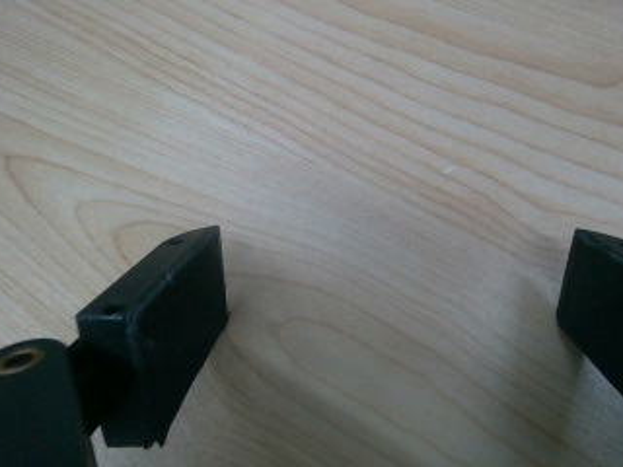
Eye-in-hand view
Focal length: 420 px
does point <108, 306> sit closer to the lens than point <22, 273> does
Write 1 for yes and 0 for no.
1
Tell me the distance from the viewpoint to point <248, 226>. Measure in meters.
0.114 m
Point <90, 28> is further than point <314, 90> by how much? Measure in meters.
0.023 m
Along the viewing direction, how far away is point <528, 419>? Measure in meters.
0.086 m
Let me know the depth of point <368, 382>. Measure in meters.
0.093 m
